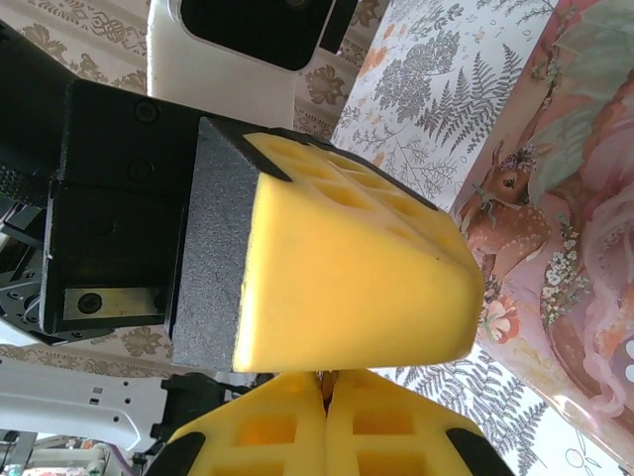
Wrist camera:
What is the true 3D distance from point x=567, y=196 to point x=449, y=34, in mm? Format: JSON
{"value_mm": 336}

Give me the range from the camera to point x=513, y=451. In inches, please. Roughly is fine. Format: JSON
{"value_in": 9}

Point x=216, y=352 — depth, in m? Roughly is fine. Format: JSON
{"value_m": 0.07}

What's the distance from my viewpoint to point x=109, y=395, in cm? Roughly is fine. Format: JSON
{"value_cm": 38}

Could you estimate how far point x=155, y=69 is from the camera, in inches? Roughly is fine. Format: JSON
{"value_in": 4}

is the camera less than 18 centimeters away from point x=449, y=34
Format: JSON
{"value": false}

